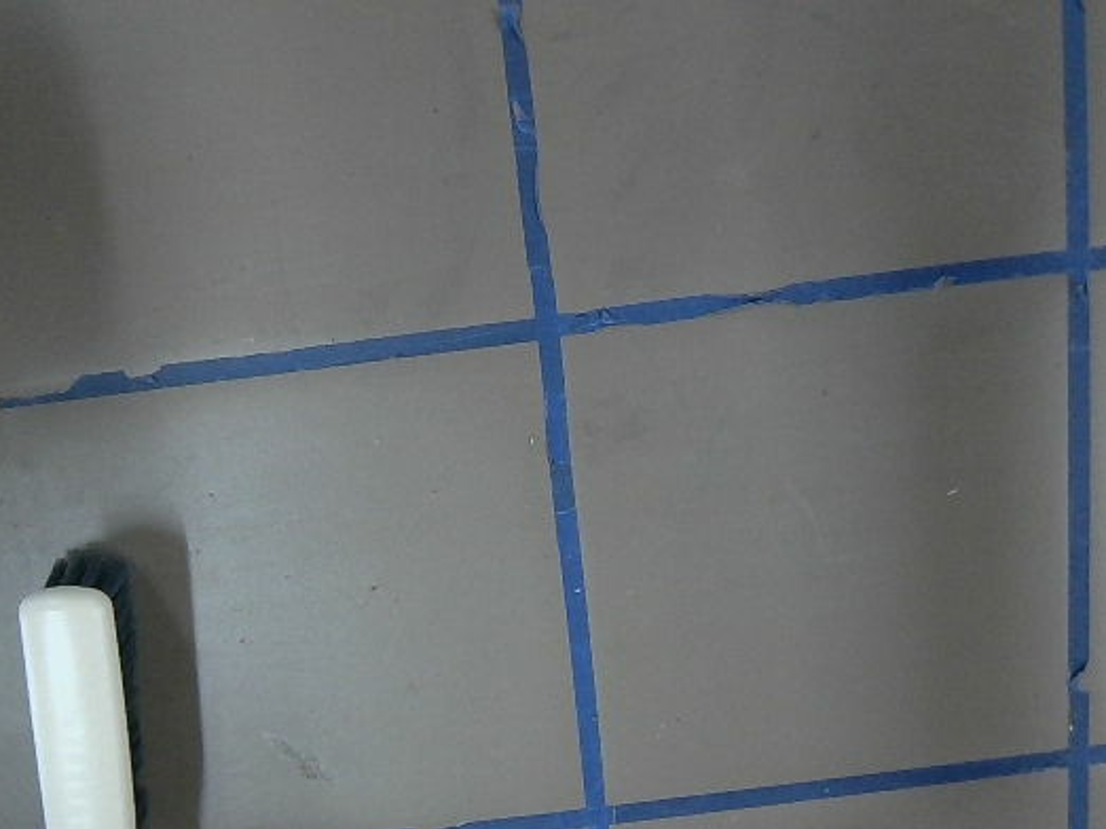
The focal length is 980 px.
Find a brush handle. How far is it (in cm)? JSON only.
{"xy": [68, 635], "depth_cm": 40.5}
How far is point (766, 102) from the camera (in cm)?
42.1
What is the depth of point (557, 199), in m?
0.428
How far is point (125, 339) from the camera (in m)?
0.439
